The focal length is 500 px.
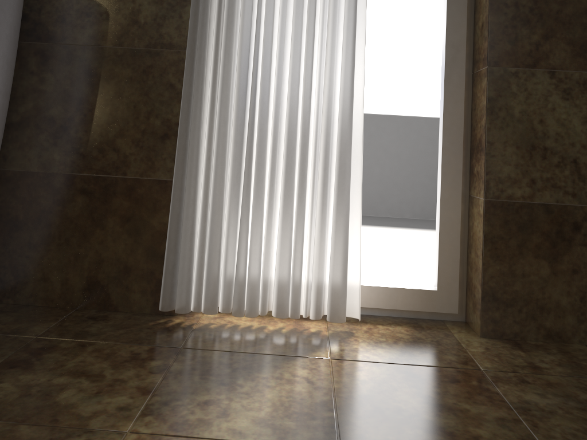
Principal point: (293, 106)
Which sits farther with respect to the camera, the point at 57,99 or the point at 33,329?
the point at 57,99

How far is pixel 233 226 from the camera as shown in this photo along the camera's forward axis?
128cm

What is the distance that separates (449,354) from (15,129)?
4.15 feet

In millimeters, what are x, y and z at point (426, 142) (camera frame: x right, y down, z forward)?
(1046, 285, 3887)

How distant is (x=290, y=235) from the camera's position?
4.18ft

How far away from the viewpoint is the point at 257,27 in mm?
1325

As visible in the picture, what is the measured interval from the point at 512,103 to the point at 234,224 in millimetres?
810

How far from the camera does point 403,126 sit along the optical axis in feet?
12.8

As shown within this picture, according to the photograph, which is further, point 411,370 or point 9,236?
point 9,236

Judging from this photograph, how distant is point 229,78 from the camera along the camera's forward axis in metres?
1.31

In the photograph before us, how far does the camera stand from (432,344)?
48.0 inches

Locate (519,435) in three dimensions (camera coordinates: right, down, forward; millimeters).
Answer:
(382, 557, 837)

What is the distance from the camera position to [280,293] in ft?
4.12

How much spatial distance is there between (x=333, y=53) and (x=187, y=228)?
23.4 inches

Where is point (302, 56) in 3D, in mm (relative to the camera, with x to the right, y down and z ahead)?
(26, -136, 1359)

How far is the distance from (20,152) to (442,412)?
120 centimetres

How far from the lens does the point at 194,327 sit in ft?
4.07

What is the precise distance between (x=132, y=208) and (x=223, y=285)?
0.32m

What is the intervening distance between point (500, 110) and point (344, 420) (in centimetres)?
86

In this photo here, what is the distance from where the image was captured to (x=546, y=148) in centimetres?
132

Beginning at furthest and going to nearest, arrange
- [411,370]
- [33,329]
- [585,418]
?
[33,329]
[411,370]
[585,418]

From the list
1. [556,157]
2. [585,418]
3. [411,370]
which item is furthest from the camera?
[556,157]

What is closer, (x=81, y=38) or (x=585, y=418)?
(x=585, y=418)
